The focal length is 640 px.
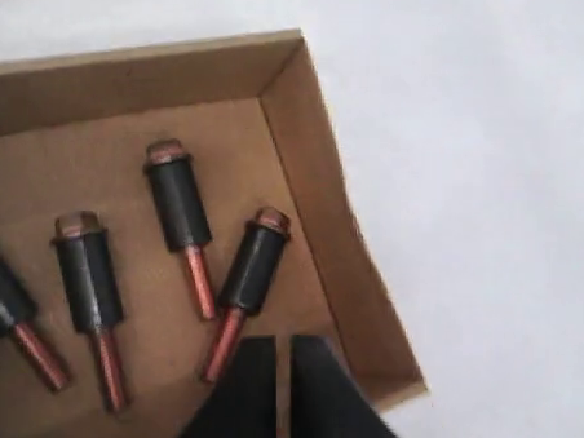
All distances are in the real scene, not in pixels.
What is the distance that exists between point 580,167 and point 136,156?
8.87 inches

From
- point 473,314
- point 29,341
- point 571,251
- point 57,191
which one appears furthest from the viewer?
point 571,251

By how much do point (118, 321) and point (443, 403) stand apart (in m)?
0.14

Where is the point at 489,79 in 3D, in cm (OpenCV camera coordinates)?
(9.7, -6.9, 31.7)

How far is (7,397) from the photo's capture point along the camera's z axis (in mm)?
201

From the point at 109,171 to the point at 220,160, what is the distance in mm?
43

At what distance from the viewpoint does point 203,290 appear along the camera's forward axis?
22.4 centimetres

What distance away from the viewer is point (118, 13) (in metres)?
0.24

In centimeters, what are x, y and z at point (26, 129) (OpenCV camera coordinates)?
(-9.1, -3.1, 21.8)

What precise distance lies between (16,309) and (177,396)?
0.205 ft

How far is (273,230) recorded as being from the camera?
235mm

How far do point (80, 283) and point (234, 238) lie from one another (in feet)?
0.20

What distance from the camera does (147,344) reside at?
0.728 feet

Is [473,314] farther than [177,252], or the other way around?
[473,314]

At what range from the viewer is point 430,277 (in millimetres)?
279

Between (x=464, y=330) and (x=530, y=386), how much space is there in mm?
41

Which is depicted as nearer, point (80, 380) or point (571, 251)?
point (80, 380)

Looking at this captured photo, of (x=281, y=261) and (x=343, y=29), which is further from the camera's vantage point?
(x=343, y=29)

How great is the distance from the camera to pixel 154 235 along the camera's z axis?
23.1 cm

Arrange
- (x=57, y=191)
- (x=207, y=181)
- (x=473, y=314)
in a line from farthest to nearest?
(x=473, y=314) → (x=207, y=181) → (x=57, y=191)

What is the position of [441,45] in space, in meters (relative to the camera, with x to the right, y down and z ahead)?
(0.072, -0.083, 0.309)

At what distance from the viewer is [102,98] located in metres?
0.21

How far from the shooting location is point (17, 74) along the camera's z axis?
0.18m
